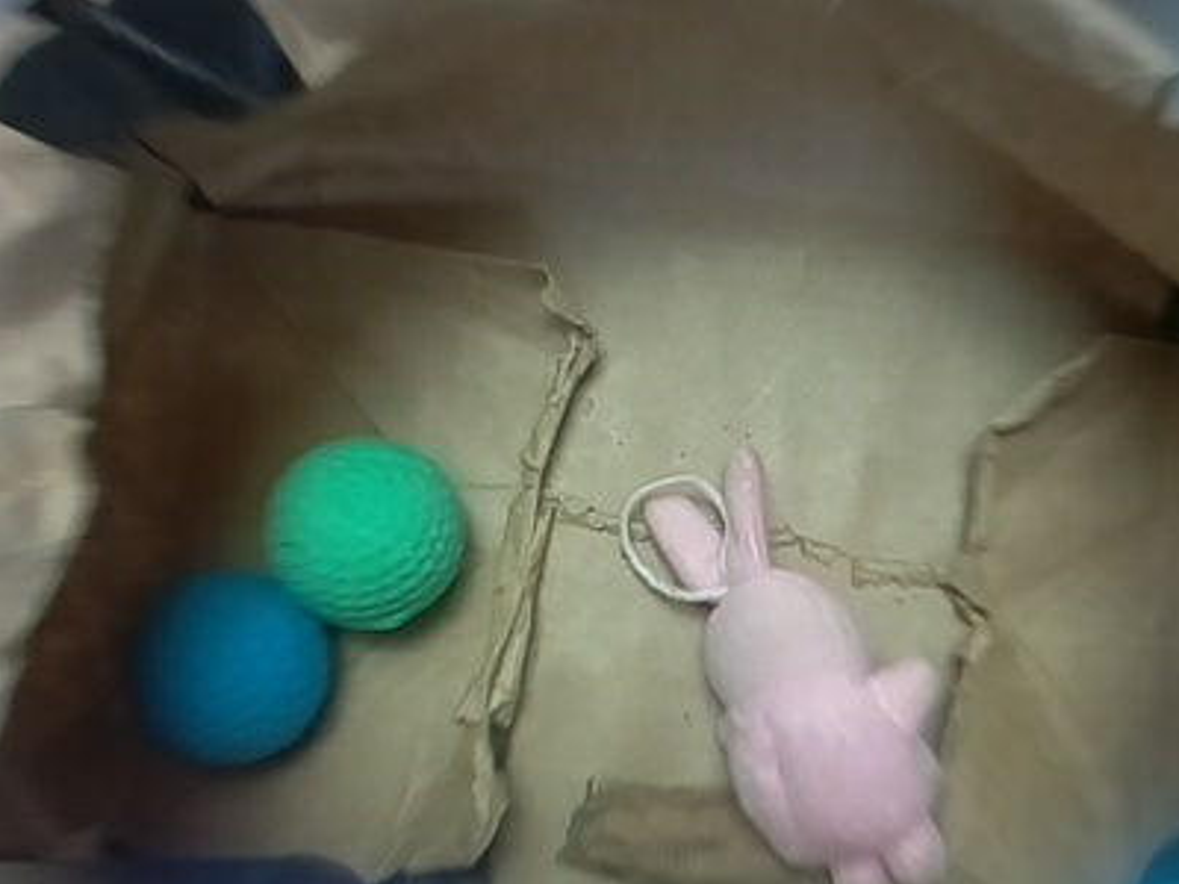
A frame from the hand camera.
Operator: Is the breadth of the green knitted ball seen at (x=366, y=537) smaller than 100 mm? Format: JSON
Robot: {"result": true}
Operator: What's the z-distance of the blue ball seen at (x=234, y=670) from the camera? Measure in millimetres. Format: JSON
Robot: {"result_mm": 192}
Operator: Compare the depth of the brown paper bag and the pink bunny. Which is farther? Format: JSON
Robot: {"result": "brown paper bag"}
